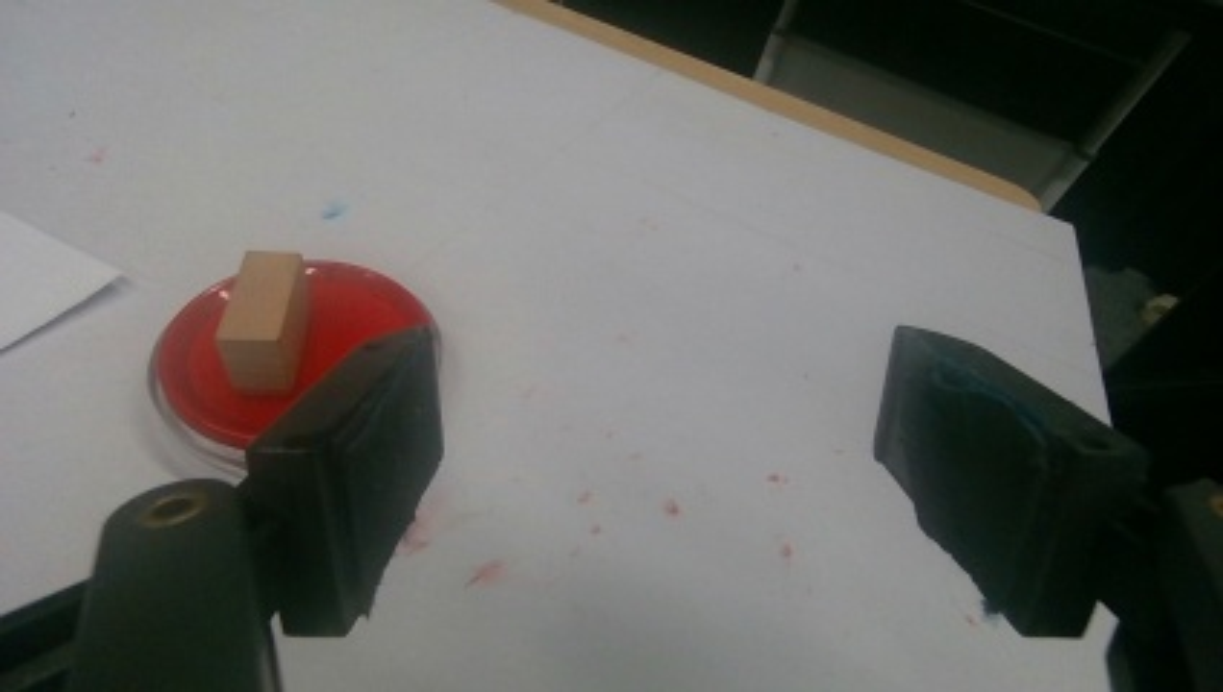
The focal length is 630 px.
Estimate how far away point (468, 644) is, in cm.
15.3
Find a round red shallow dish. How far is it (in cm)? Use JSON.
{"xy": [361, 307], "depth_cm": 20.3}
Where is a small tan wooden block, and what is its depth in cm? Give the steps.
Position in the image: (266, 321)
Edges: (250, 390), (277, 254)
Span in pixels = √((277 − 250)² + (390 − 254)²) = 139 px
Actual span ≈ 3.9 cm
Depth = focal length × actual span ÷ span in pixels = 630 × 3.9 ÷ 139 = 17.7 cm
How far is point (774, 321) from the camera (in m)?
0.265
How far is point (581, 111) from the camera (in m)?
0.362
